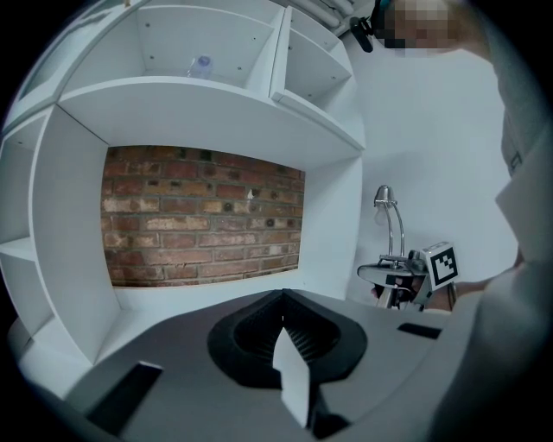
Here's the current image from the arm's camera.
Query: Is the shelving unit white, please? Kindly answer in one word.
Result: Yes
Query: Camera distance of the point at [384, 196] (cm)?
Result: 29.3 centimetres
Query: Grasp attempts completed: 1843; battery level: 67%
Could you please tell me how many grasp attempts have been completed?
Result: 1843 grasp attempts have been completed.
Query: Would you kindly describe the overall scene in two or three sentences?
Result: A wide-angle view shows a white shelving unit with a panel of reddish-brown brick visible through its large opening. A small clear item sits on an upper shelf, and a black-and-white square marker and a shiny curved metal object are on the right. Grey and black parts of a gripper fill the lower part of the view, and a pixelated area appears at the top right.
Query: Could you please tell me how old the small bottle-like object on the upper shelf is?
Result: I'm sorry, but I can't tell its age from the photo.
